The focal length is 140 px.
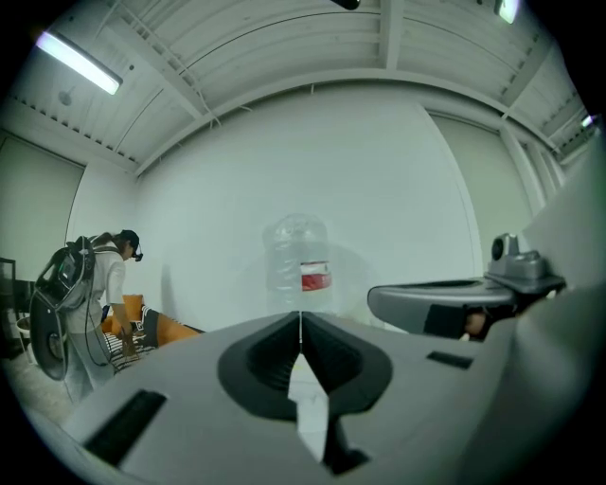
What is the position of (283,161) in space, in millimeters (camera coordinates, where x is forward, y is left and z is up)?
(909, 131, 562)

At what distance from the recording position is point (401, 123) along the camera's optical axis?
2.500 feet

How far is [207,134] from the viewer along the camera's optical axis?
48.12 inches

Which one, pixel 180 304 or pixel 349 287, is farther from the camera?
pixel 180 304

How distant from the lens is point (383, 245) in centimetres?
69.4

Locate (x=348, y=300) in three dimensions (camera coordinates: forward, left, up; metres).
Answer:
(0.691, -0.240, -0.303)

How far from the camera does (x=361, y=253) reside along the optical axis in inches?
28.18

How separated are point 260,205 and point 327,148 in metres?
0.587

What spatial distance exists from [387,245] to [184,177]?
1901 mm

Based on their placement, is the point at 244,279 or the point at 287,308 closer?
the point at 287,308

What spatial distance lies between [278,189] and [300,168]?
0.668 feet

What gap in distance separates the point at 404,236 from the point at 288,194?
71.7 cm

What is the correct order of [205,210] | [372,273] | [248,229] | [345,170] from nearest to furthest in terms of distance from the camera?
[372,273]
[345,170]
[248,229]
[205,210]

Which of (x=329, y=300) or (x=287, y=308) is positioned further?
(x=329, y=300)

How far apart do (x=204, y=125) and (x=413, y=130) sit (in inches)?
84.33

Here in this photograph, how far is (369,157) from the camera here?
77.9cm

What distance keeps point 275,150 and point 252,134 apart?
0.352 m

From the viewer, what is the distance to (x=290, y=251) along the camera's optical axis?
1.621 ft

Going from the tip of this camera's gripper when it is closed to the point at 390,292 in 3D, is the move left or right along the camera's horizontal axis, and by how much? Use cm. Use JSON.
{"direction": "right", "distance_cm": 5.6}

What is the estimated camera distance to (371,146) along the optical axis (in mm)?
787

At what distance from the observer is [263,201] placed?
893 millimetres

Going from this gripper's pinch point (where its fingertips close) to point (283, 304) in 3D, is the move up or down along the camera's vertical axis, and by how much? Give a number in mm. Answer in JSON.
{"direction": "down", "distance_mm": 166}

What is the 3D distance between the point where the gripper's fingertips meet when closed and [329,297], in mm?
461

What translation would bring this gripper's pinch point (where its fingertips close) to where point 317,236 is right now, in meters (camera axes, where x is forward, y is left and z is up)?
(0.426, -0.049, 0.076)

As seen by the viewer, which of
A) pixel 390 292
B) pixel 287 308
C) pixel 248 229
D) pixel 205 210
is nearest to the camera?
pixel 390 292

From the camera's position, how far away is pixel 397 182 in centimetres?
72.3

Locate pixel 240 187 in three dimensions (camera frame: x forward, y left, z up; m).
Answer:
(0.959, 0.457, 0.406)
